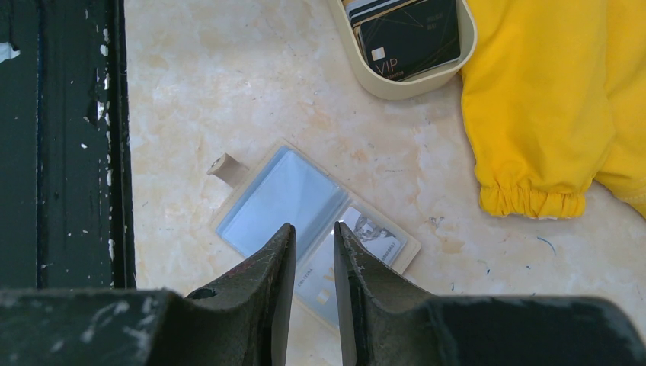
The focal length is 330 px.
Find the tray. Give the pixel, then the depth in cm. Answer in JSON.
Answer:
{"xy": [397, 85], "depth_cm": 26.5}

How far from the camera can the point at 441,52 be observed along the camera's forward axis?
11.36 inches

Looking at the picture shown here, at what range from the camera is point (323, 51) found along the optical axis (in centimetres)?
31.4

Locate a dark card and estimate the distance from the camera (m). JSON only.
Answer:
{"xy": [407, 34], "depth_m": 0.276}

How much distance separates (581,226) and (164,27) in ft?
1.412

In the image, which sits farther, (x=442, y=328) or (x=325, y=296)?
(x=325, y=296)

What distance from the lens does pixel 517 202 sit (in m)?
0.271

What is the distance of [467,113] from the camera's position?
0.936 ft

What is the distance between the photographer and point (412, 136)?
302mm

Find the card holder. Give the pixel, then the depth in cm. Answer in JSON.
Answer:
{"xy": [305, 200], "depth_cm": 28.3}

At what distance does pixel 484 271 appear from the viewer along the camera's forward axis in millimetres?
285

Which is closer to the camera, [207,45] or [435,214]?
[435,214]

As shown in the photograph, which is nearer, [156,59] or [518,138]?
[518,138]

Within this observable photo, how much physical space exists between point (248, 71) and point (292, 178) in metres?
0.114

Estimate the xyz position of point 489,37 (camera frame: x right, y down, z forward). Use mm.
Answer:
(140, -124, 275)

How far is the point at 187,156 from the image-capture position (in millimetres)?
300

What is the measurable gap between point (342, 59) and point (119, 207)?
245mm

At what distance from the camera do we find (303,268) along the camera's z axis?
277 millimetres

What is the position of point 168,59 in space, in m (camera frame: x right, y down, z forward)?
(-0.148, -0.120, 0.314)

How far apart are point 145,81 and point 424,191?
0.281 meters
